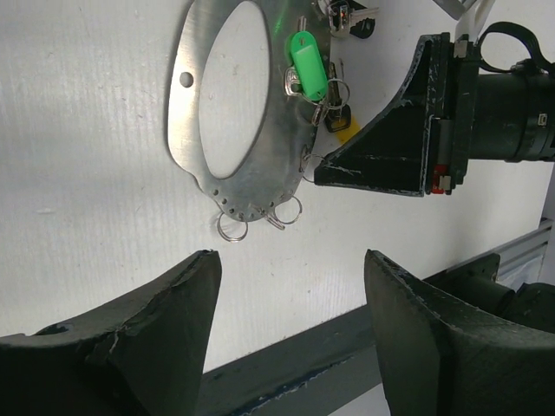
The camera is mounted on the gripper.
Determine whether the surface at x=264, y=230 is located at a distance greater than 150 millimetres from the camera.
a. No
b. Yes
b. Yes
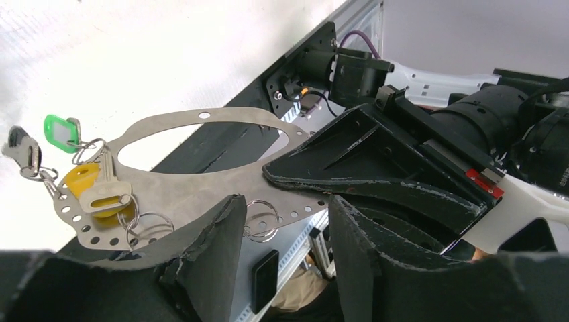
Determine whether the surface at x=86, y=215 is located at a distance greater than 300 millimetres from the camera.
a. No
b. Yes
a. No
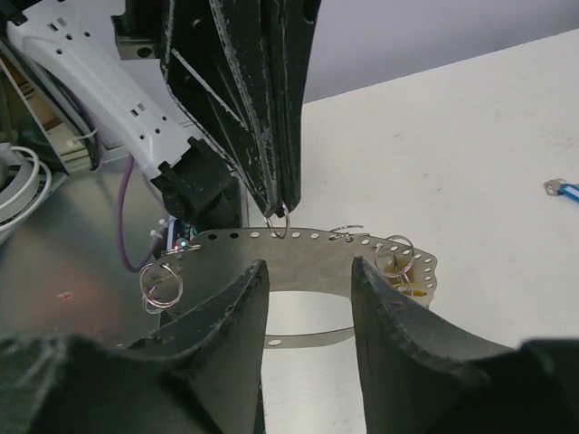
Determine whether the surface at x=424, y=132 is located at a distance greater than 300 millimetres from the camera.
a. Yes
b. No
a. Yes
